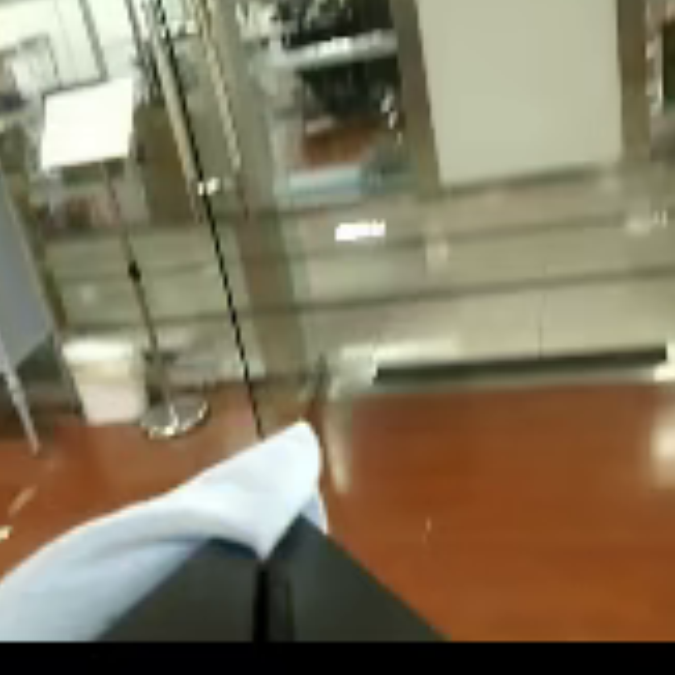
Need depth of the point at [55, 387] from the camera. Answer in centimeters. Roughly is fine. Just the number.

284

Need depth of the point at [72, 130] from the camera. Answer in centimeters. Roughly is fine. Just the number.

242

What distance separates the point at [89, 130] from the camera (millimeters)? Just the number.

2414

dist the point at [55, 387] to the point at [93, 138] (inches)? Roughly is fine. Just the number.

32

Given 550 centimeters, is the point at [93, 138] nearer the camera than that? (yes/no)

Yes

